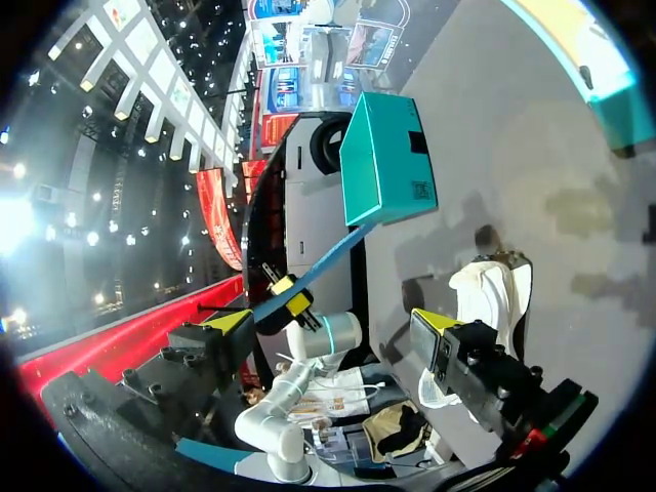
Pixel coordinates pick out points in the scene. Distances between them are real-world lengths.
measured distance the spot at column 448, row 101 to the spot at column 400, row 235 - 42 centimetres
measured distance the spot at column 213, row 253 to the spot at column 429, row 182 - 693 centimetres
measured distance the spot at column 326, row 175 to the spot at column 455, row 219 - 252 centimetres
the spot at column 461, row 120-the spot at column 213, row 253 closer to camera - The spot at column 461, row 120
